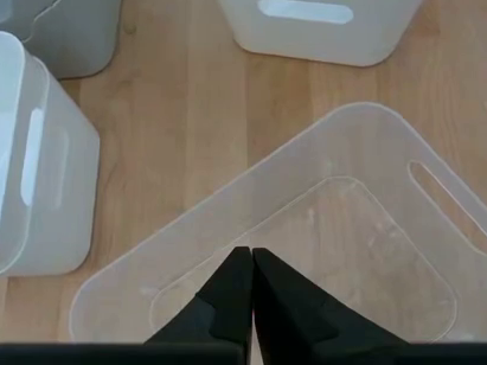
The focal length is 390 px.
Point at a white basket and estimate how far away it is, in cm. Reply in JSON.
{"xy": [325, 23], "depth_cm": 24.0}
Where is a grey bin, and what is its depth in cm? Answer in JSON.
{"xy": [62, 17], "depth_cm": 26.2}
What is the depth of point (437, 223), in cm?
24.5
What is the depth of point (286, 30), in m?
0.258
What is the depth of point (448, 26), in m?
0.275
